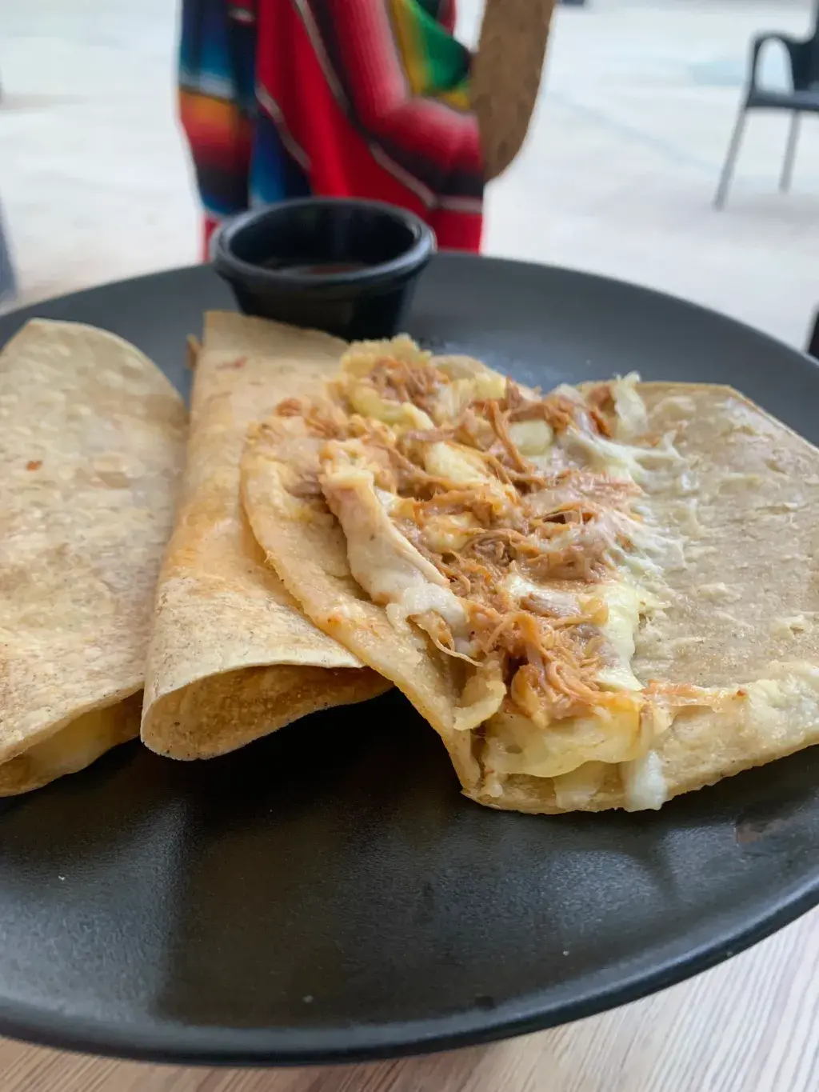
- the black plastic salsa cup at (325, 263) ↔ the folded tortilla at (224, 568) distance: 0.178 m
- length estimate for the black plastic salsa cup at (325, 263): 0.069 m
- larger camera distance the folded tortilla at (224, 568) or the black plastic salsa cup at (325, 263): the black plastic salsa cup
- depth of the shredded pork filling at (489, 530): 0.331 m
